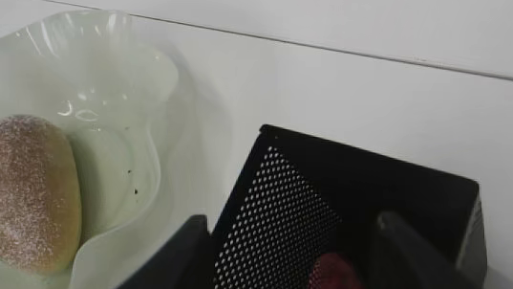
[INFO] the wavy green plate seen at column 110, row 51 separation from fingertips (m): 0.258
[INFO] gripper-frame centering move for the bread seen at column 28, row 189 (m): left: 0.144, then down: 0.069
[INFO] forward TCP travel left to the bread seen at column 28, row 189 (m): 0.133
